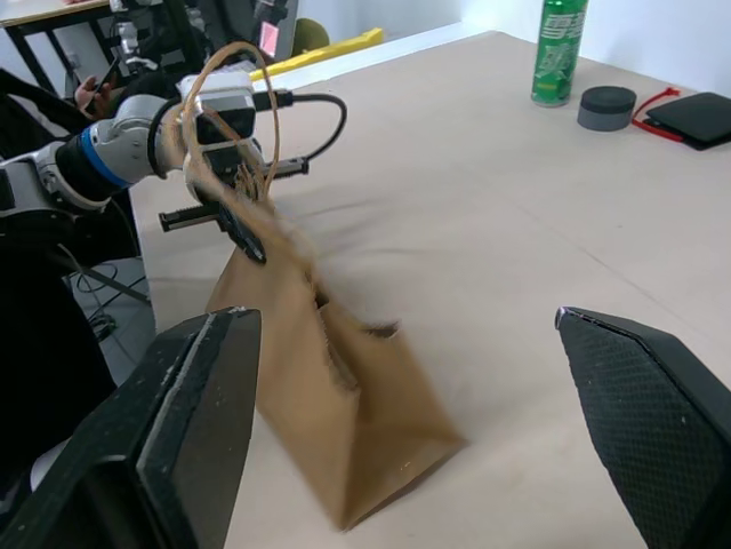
The spot at pixel 492,200 appears at a camera distance of 19.4 inches.
The photo places the spot at pixel 599,105 at a depth of 22.8 inches.
Seen from the camera, the spot at pixel 202,302 lies at a depth of 17.3 inches.
